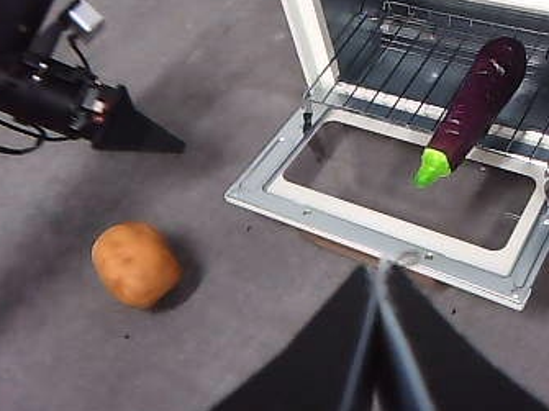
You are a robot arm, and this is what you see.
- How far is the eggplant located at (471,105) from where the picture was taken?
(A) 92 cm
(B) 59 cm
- B
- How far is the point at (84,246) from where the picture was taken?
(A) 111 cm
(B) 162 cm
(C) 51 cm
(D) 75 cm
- D
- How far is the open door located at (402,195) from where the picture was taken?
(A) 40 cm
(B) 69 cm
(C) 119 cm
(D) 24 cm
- B
